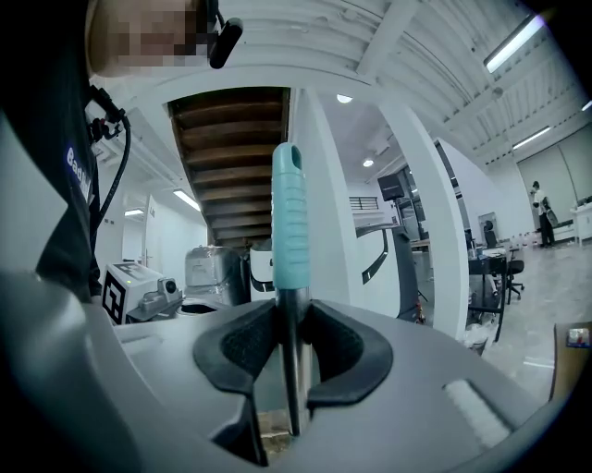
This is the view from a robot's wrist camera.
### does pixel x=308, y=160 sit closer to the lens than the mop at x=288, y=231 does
Nope.

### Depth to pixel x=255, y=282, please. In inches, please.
Its depth is about 49.9 in.

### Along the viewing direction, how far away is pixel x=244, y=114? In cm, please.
Pixel x=244, y=114 sits about 117.8 cm away.

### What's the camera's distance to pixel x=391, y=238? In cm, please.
It's roughly 105.7 cm from the lens.

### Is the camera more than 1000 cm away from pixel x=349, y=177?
Nope.

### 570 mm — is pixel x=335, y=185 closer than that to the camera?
Nope.

